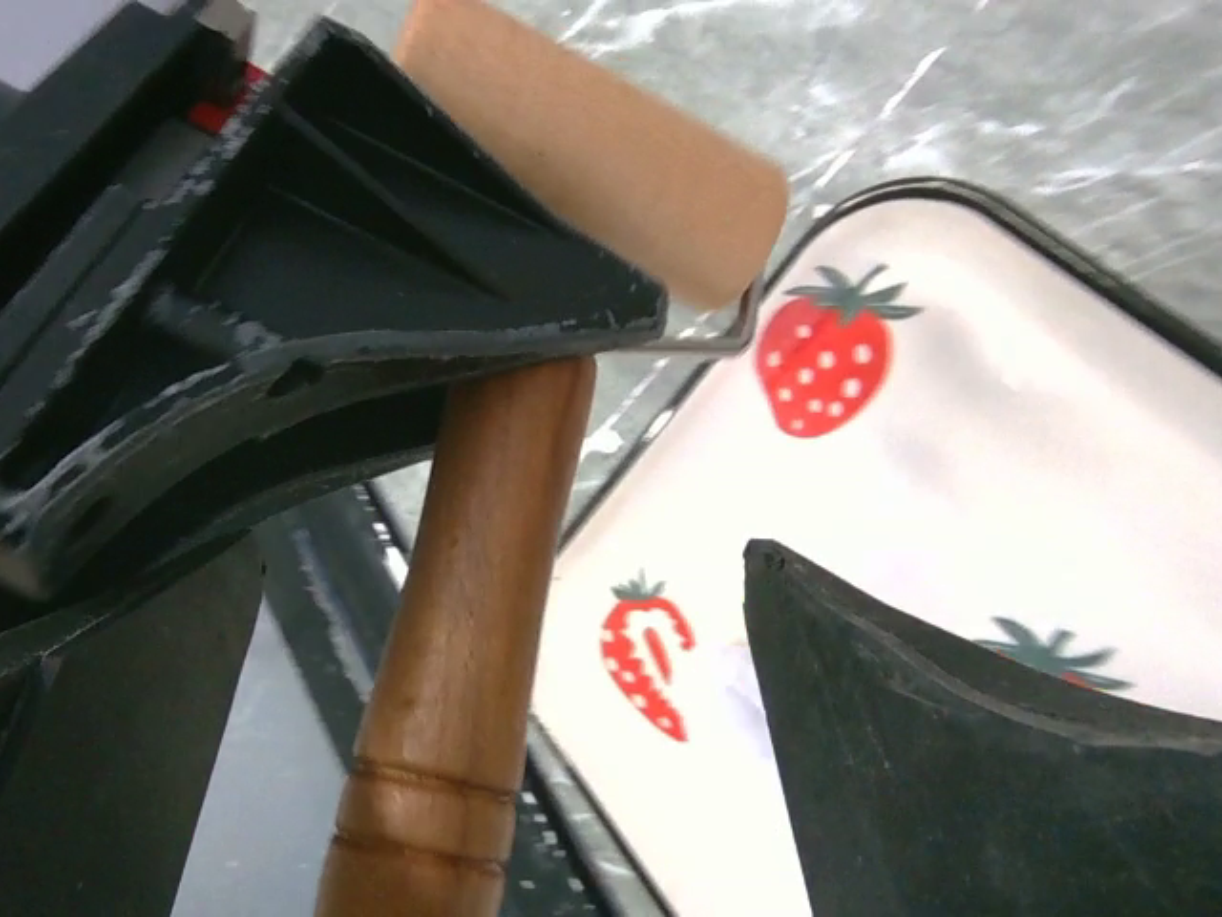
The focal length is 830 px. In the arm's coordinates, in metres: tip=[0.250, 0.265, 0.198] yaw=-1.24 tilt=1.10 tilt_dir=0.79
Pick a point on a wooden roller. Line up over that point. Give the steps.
Wooden roller: at (466, 575)
Where the gripper would land: (494, 558)
Error right in the image ≈ 0.006 m, after correcting for the viewing angle (in raw pixels, the point is left of the landing spot)
Error up in the image ≈ -0.002 m
Image right, in the arm's axes = (cos(yaw), sin(yaw)) = (cos(-1.24), sin(-1.24)) = (0.325, -0.946)
Image up, in the arm's axes = (-sin(yaw), cos(yaw)) = (0.946, 0.325)
Move = error right × image right + error up × image up = 0.006 × (0.325, -0.946) + (-0.002) × (0.946, 0.325) = (0.000, -0.006) m
New position = tip + move = (0.250, 0.265) + (0.000, -0.006) = (0.250, 0.259) m
Distance to move = √(0.000² + (-0.006)²) = 0.006 m
Already lined up (within 0.02 m)? 0.006 < 0.02, so yes
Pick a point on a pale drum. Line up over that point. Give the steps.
Pale drum: at (600, 161)
Where the gripper would land: (494, 558)
Error right in the image ≈ 0.015 m
Error up in the image ≈ 0.072 m
Image right, in the arm's axes = (cos(yaw), sin(yaw)) = (cos(-1.24), sin(-1.24)) = (0.325, -0.946)
Image up, in the arm's axes = (-sin(yaw), cos(yaw)) = (0.946, 0.325)
Move = error right × image right + error up × image up = 0.015 × (0.325, -0.946) + 0.072 × (0.946, 0.325) = (0.073, 0.009) m
New position = tip + move = (0.250, 0.265) + (0.073, 0.009) = (0.323, 0.274) m
Distance to move = √(0.073² + 0.009²) = 0.074 m
Already lined up (within 0.02 m)? 0.074 ≥ 0.02, so no
